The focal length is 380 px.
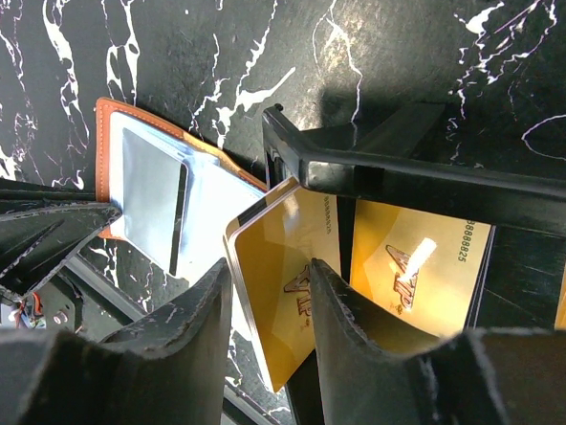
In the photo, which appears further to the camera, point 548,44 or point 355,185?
point 548,44

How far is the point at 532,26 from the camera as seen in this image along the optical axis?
4.80 inches

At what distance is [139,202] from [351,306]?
0.179 meters

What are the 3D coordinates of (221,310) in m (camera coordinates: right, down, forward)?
(-0.018, 0.029, 0.109)

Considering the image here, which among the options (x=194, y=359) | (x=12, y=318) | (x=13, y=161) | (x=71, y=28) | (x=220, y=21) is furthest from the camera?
(x=12, y=318)

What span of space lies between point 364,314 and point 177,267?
176mm

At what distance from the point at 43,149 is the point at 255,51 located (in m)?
0.209

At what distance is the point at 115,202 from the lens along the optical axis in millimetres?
246

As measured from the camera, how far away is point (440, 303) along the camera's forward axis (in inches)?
6.11

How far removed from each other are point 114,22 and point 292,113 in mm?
115

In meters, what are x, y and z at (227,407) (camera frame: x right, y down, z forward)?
(-0.048, 0.166, 0.313)

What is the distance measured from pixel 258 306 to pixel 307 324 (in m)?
0.035

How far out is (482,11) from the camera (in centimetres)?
12.6

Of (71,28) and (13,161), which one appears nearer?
(71,28)

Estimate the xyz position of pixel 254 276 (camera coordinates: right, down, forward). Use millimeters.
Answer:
(-9, 21, 122)

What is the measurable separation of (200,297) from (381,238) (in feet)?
0.286

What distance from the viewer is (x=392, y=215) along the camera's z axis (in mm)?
152

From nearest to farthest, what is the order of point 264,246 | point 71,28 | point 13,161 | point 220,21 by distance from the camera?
point 264,246, point 220,21, point 71,28, point 13,161

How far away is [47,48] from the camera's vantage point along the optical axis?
0.236 m

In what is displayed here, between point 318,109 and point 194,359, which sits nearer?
point 194,359

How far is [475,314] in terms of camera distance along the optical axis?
154mm

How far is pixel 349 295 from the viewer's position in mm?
103

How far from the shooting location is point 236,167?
197 mm
